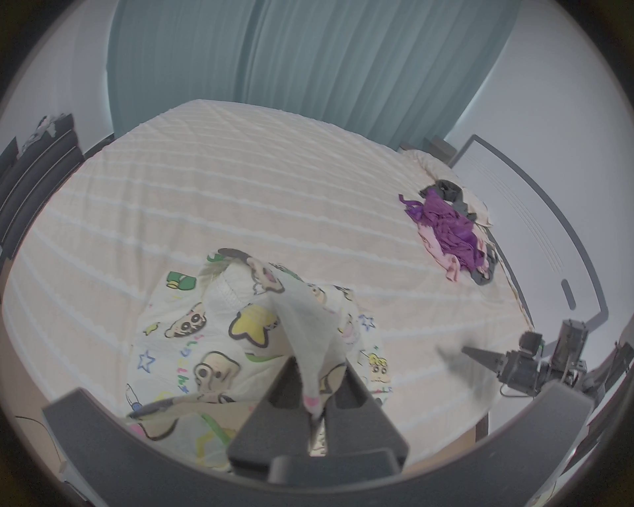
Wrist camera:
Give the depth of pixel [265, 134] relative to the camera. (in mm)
564
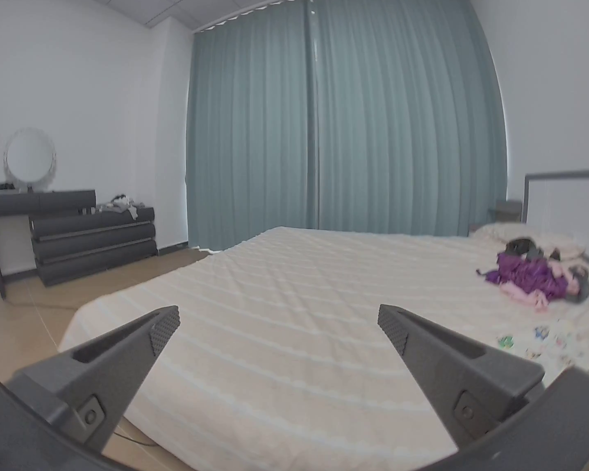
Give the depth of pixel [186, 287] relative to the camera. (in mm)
642
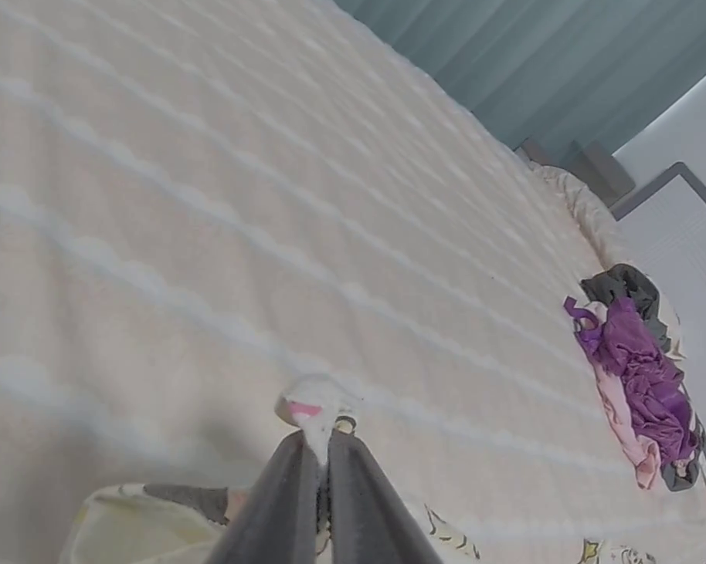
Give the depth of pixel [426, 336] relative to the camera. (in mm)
347
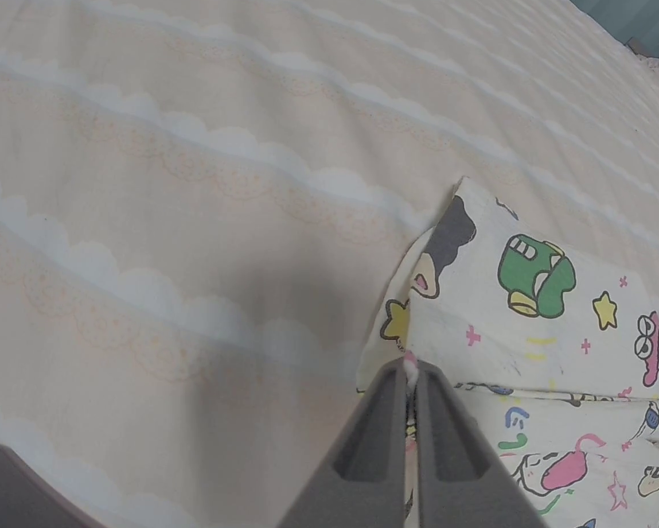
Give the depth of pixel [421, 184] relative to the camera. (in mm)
152
